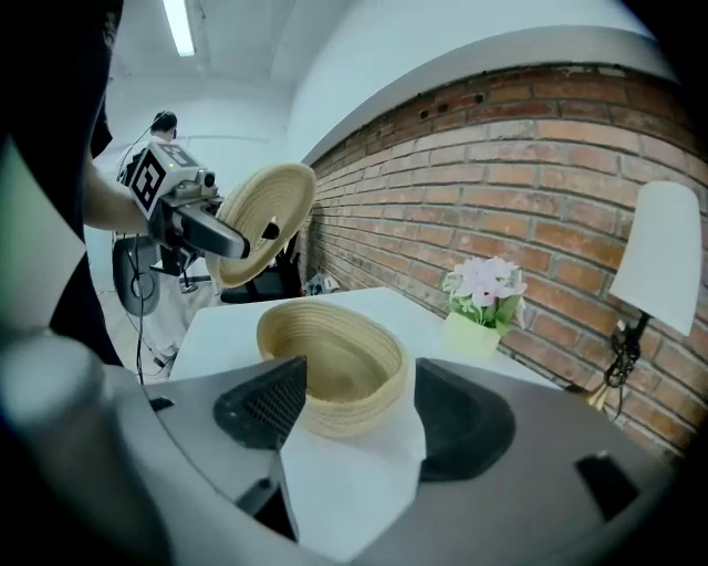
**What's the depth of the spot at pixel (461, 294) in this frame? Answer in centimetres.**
around 25.6 cm

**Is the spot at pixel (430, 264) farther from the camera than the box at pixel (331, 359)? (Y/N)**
Y

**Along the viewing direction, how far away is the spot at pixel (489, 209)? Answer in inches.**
around 12.3 in

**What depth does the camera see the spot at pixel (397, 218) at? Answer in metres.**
around 0.572 m

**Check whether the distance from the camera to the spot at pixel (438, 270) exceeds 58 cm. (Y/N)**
N

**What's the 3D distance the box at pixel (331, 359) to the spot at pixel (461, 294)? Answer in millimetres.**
around 244 mm

